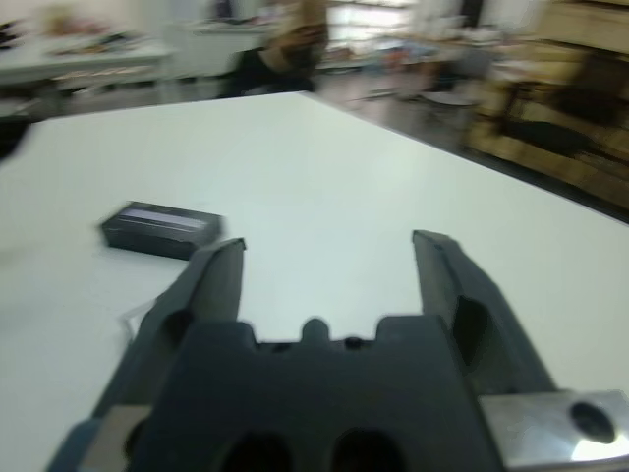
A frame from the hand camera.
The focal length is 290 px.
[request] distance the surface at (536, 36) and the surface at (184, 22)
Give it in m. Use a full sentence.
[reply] As the crow flies, the surface at (536, 36) to the surface at (184, 22) is 3.068 m.
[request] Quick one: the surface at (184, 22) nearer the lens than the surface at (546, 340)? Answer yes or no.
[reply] no
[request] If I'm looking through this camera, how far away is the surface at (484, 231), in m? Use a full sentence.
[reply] Seen from the camera, the surface at (484, 231) lies at a depth of 0.419 m.
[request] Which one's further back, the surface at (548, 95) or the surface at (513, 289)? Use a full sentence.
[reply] As for the surface at (548, 95) and the surface at (513, 289), the farther away is the surface at (548, 95).
